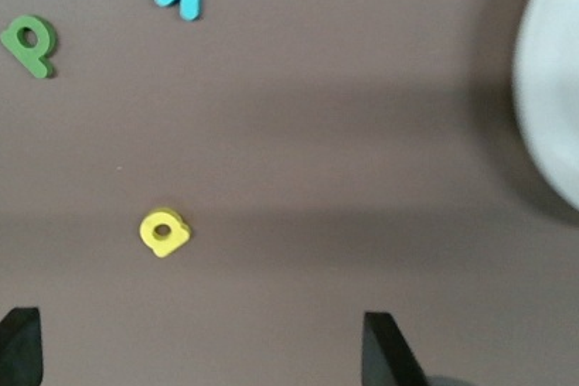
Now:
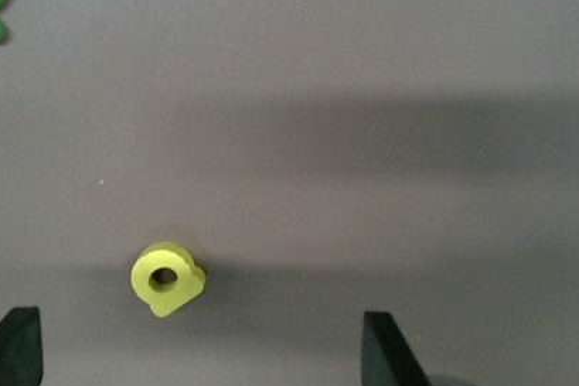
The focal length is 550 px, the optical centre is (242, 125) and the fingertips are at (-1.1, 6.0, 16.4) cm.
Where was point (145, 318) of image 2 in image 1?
[149, 258]
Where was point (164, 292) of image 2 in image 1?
[162, 240]
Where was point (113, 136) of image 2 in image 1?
[127, 137]
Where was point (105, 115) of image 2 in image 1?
[121, 123]
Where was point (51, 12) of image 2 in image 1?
[84, 57]
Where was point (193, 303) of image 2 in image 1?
[183, 246]
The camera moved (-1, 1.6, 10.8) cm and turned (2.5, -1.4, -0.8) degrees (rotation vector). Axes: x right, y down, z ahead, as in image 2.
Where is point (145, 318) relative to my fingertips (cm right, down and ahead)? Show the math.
Same point in image 1: (149, 258)
Lens distortion: small
Without the rotation = (149, 258) rotated by (-2.5, 1.4, 0.8) degrees = (160, 282)
Disparity in y = 282 - 318 = -36 px
Pixels from centre = 282 - 125 = 157 px
Depth = (focal length * move down - pixels from centre * move ahead) / disparity = (550 * 1.6 - 157 * 10.8) / (-36) = (880 - 1695.6) / (-36) = -815.6 / (-36) = 22.7 cm
Right of the camera = (x - centre x) * depth / focal length = (145 - 242) * 22.7 / 550 = -4.0 cm
Down from the camera = (y - centre y) * depth / focal length = (318 - 125) * 22.7 / 550 = 8.0 cm
Offset = (right, down, depth) - fingertips = (-4.0, 8.0, 22.7) - (-1.1, 6.0, 16.4) = (-2.9, 2.0, 6.3) cm
Would the fingertips close on that exact spot? no
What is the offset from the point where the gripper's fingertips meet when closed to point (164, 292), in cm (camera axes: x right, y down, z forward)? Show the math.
Same point in image 1: (162, 240)
Lens distortion: small
Without the rotation = (162, 240) rotated by (-2.5, 1.4, 0.8) degrees = (173, 264)
Disparity in y = 264 - 292 = -28 px
Pixels from centre = 264 - 125 = 139 px
Depth = (focal length * move down - pixels from centre * move ahead) / disparity = (550 * 1.6 - 139 * 10.8) / (-28) = (880 - 1501.2) / (-28) = -621.2 / (-28) = 22.2 cm
Right of the camera = (x - centre x) * depth / focal length = (164 - 242) * 22.2 / 550 = -3.1 cm
Down from the camera = (y - centre y) * depth / focal length = (292 - 125) * 22.2 / 550 = 6.7 cm
Offset = (right, down, depth) - fingertips = (-3.1, 6.7, 22.2) - (-1.1, 6.0, 16.4) = (-2.0, 0.7, 5.8) cm
Would the fingertips close on that exact spot? no
